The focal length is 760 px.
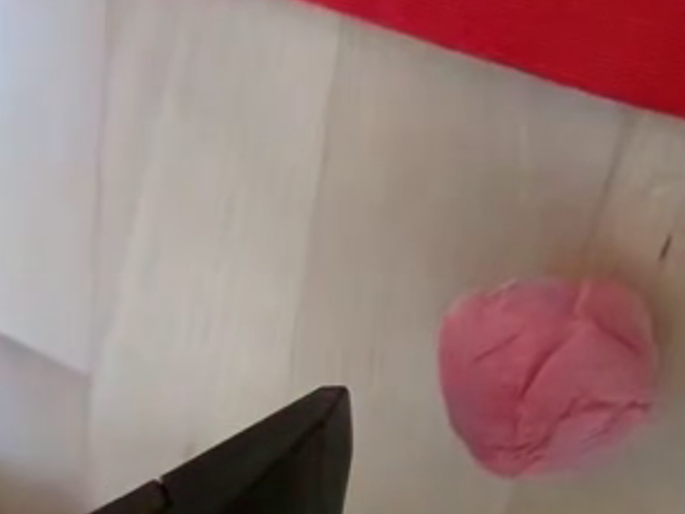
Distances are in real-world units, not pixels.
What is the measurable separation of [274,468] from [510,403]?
0.113ft

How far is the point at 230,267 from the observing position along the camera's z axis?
5.49 inches

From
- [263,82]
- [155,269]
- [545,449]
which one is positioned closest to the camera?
[545,449]

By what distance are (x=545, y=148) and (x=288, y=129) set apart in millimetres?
43

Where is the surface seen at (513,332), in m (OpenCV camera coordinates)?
(0.022, 0.010, 0.096)

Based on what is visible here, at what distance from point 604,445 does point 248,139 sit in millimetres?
75

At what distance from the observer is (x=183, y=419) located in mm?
154

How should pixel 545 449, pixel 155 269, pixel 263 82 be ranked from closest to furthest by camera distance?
pixel 545 449, pixel 263 82, pixel 155 269

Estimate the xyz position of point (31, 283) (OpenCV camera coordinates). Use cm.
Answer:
(-6.1, 0.6, 16.6)

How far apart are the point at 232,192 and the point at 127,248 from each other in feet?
0.091

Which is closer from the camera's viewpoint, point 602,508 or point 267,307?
point 602,508

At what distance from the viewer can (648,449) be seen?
0.107 metres

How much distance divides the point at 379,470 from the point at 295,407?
0.143ft

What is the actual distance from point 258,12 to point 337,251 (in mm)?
39

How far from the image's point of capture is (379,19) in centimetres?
11.3

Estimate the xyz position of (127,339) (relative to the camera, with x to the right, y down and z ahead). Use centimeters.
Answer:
(-4.1, 1.6, 15.6)

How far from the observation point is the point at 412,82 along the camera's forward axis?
114 mm

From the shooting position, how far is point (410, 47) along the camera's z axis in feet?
0.370

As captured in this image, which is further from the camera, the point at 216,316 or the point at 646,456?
the point at 216,316

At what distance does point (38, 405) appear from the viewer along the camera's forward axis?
174 millimetres

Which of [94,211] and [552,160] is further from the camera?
[94,211]

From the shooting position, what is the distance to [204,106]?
135mm

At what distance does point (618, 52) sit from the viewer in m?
0.096
